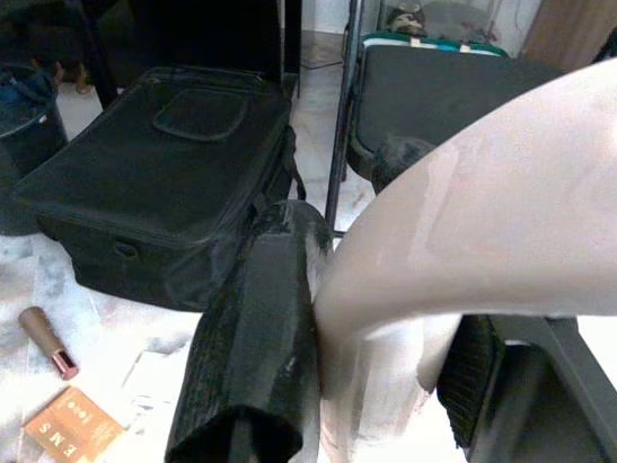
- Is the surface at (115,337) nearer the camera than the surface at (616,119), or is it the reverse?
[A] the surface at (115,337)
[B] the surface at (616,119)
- [B] the surface at (616,119)
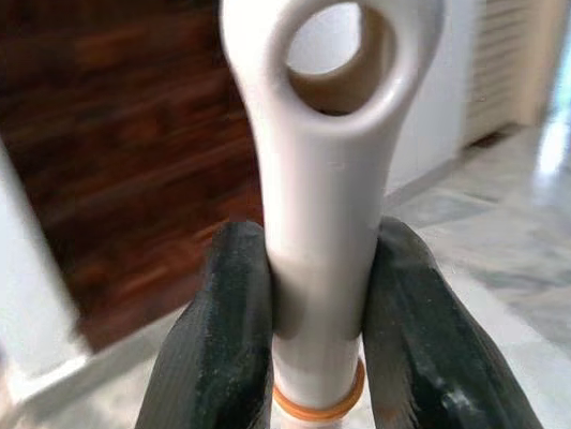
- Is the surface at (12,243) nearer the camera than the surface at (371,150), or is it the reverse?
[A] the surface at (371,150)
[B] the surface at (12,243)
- [A] the surface at (371,150)
